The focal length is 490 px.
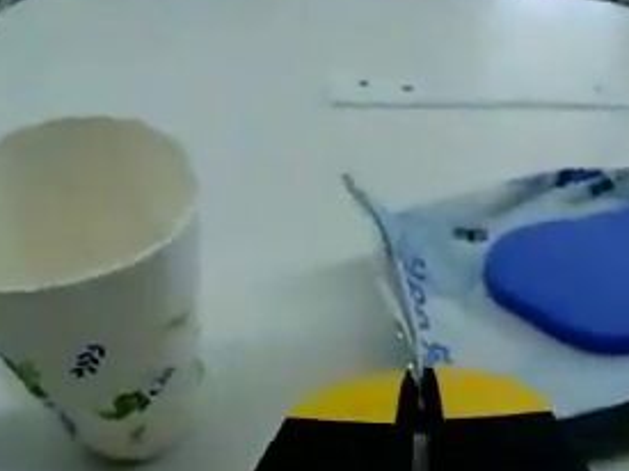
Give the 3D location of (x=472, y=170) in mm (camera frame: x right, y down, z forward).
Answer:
(90, -37, 266)

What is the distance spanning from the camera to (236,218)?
0.745 ft

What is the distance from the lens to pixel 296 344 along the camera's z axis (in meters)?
0.171

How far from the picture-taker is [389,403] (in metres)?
0.094

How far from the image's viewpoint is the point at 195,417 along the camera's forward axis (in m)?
0.145

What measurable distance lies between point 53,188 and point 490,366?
0.136 metres

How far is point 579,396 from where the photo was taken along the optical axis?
0.413 feet

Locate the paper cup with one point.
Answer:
[78, 275]

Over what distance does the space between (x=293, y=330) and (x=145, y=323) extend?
0.086m

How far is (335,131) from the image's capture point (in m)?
0.297

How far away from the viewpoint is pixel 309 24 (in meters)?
0.496

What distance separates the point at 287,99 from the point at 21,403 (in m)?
0.261

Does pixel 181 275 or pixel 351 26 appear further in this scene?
pixel 351 26

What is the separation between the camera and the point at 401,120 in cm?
31.6

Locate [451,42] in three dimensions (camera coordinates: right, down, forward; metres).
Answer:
(0.141, -0.202, 0.467)

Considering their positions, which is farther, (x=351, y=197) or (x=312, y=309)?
(x=351, y=197)

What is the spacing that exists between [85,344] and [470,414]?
7.7cm

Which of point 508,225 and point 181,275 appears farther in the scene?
point 508,225
